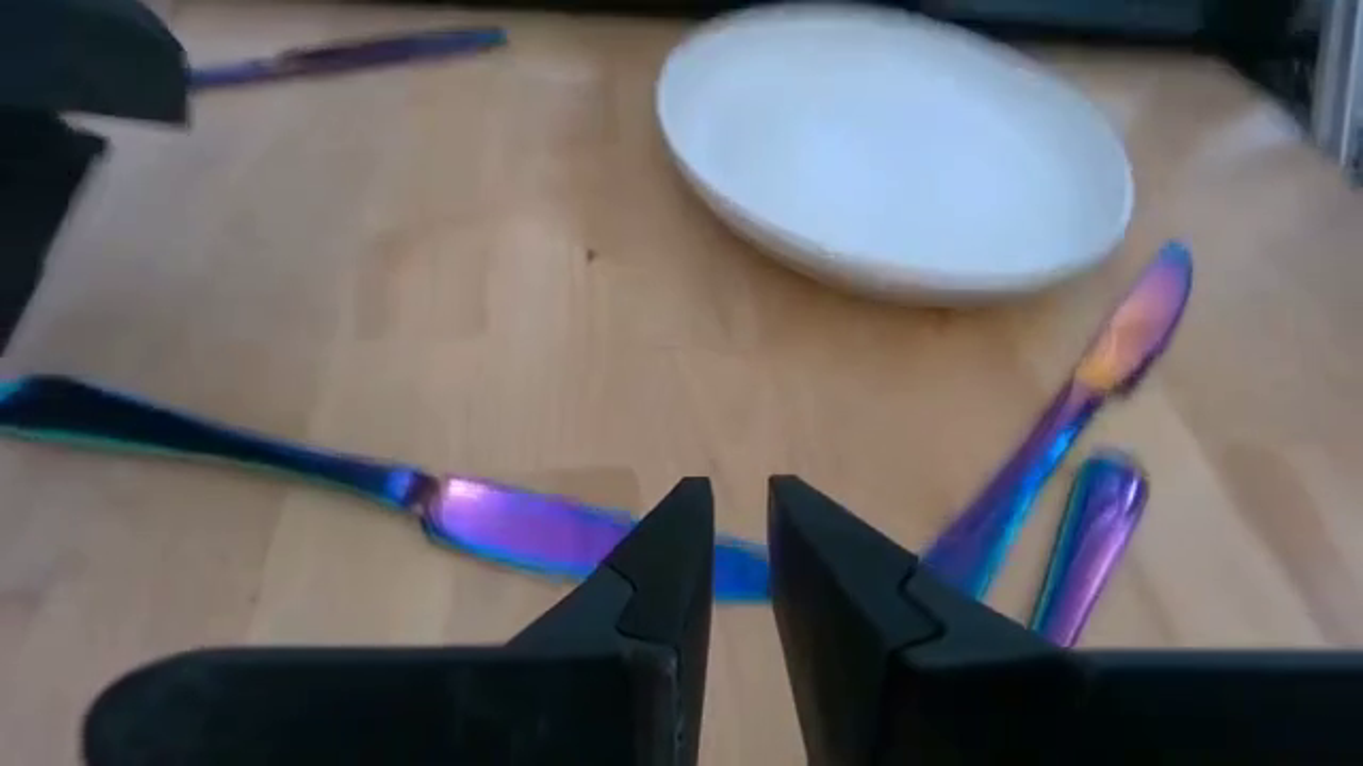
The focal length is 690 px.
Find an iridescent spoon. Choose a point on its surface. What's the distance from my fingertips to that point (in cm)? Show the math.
Where the fingertips would meet: pixel (751, 510), depth ≈ 11.0 cm
Iridescent spoon: pixel (1110, 490), depth ≈ 21.0 cm
Ahead = object depth - fingertip depth = 21.0 - 11.0 = 10.0 cm
Right of the fingertips ≈ 12.0 cm
Down from the fingertips ≈ 1.2 cm
Distance = √(ahead² + right² + down²) = √(10.0² + 12.0² + 1.2²) = 15.7 cm
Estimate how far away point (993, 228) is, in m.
0.272
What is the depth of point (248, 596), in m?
0.166
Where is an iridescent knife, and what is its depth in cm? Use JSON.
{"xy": [967, 552], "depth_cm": 19.2}
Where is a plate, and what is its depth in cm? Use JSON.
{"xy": [910, 162], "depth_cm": 30.1}
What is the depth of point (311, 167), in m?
0.267
